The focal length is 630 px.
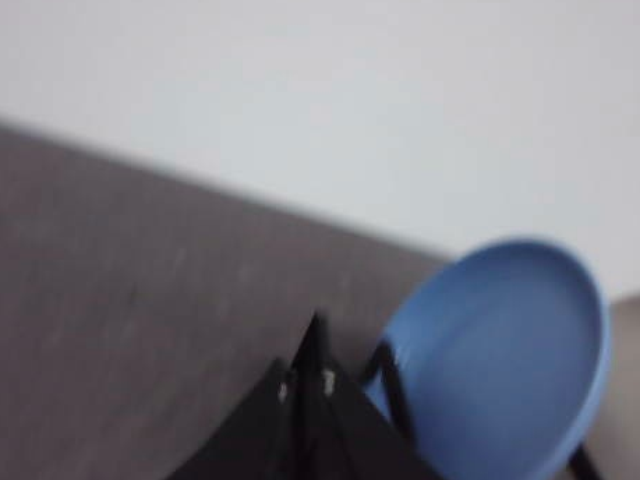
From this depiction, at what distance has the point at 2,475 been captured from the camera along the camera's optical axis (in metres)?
0.35

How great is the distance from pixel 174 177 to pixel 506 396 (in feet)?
1.69

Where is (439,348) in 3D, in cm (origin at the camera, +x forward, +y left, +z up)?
(47.0, -8.8, -7.9)

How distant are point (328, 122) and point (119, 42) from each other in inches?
10.07

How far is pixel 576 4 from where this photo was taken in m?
0.71

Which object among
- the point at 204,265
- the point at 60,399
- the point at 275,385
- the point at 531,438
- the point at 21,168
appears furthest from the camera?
the point at 21,168

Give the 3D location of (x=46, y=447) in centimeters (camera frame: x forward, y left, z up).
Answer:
(37.4, 16.1, -12.2)

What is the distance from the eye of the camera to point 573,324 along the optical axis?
0.38 meters

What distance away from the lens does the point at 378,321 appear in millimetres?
645

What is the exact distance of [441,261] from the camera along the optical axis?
83.9cm

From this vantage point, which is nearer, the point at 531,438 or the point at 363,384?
the point at 531,438

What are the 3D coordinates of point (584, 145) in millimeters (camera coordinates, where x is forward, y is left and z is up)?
(787, -325, 116)

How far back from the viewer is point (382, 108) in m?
0.76

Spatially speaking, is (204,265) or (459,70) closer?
(204,265)

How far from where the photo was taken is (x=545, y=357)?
385 millimetres

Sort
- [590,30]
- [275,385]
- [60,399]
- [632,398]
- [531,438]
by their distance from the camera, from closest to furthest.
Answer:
[275,385]
[531,438]
[60,399]
[632,398]
[590,30]

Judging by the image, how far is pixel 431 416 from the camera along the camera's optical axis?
1.432ft

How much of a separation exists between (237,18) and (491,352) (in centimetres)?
47.1

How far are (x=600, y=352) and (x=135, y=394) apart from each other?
29.4 cm

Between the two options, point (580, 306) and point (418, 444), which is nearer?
point (580, 306)

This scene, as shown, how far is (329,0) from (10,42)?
1.185 feet

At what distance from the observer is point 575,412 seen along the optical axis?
335mm

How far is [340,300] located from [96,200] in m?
0.28
